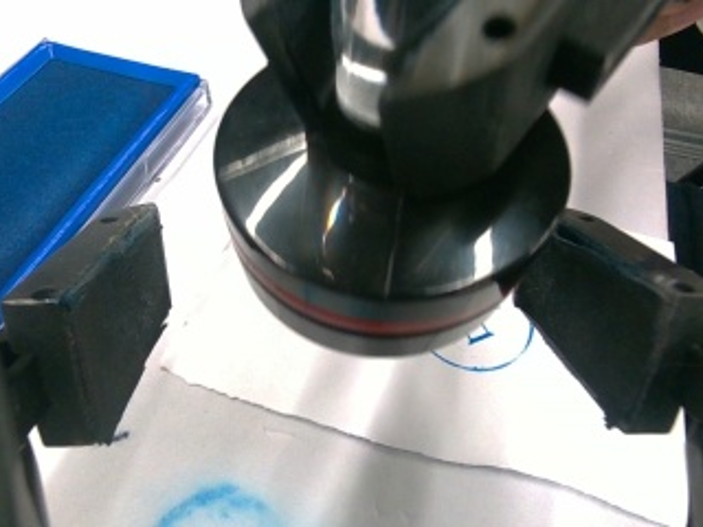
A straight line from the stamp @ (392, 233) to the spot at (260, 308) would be 9.0 cm long.
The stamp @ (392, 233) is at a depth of 7.9 cm.
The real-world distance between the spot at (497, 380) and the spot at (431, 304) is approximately 8.3 cm.
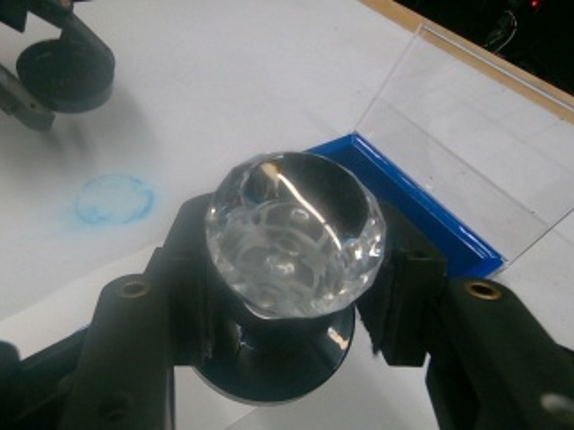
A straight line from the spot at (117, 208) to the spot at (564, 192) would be 32.4 cm long.
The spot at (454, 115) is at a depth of 36.4 cm.
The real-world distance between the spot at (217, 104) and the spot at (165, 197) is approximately 11.2 cm.
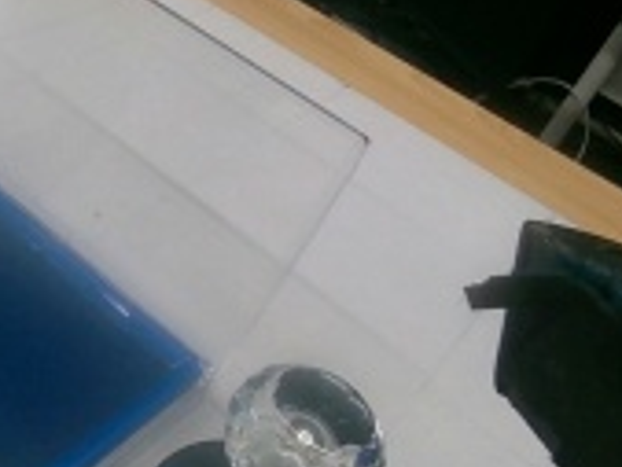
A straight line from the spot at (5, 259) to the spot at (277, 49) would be 23.8 cm long.
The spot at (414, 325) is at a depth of 31.2 cm.
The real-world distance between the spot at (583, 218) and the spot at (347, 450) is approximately 31.0 cm.
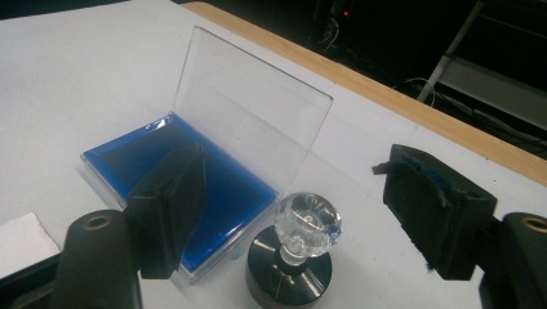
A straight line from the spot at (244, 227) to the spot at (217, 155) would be 7.1 cm long.
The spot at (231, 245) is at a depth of 18.9 cm.
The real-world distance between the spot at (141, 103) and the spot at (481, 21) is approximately 151.2 cm.
